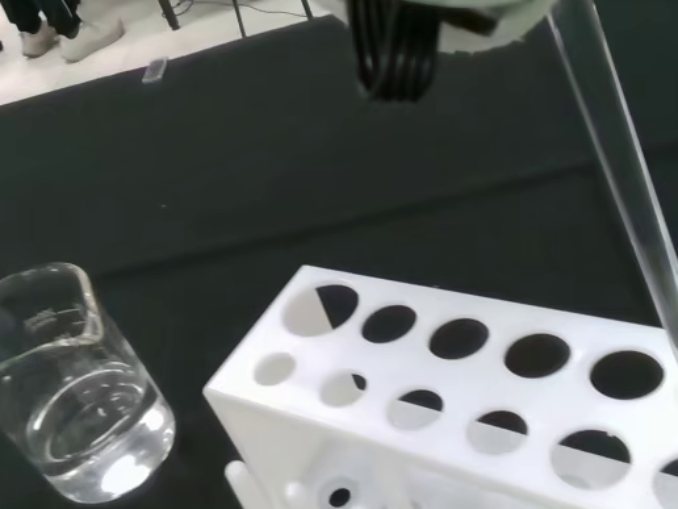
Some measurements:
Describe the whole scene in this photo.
A white rack with rows of round holes stands on a dark surface, with a clear glass beaker of colourless liquid to its left. A clear rod-like object slants down at the right, and part of a device with dark ribbed strands shows at the top. A person's shoes and a pale floor are visible in the upper left.
what's the gap in depth from the surface at (306,325) to the surface at (628,32)
Round it.
Roughly 0.25 m.
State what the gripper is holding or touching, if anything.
No grip or contact can be clearly seen, so I can't tell whether the gripper is holding anything.
Is the surface at (502,275) nearer the camera than the rack at (457,436) is? Answer yes or no.
no
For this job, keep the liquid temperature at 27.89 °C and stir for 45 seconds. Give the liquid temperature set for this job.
The liquid temperature is set at 27.89 °C.
The surface at (616,501) vs the surface at (158,237), which is nearer the lens?
The nearer one is the surface at (616,501).
Depth reading at the surface at (456,187)? Round it.
I'd estimate 0.50 m.
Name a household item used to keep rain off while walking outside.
An umbrella keeps rain off while you walk outside.
